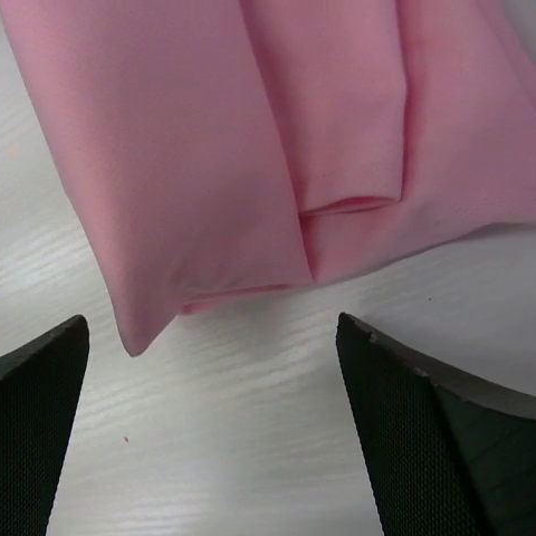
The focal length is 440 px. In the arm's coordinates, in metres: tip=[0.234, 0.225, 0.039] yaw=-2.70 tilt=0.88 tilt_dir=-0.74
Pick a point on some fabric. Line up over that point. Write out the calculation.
Fabric: pixel (314, 97)
Where the gripper would land: (245, 314)
Offset right in the image: about 0.032 m
Offset up in the image: about 0.079 m
Image right, in the arm's axes = (cos(yaw), sin(yaw)) = (cos(-2.70), sin(-2.70)) = (-0.904, -0.427)
Image up, in the arm's axes = (-sin(yaw), cos(yaw)) = (0.427, -0.904)
Move = offset right * image right + offset up * image up = 0.032 * (-0.904, -0.427) + 0.079 * (0.427, -0.904) = (0.005, -0.085) m
Target = tip + move = (0.234, 0.225) + (0.005, -0.085) = (0.239, 0.140) m
Length of the move = sqrt(0.005^2 + (-0.085)^2) = 0.085 m
Lined up before moving (within 0.02 m)? 0.085 >= 0.02, so no
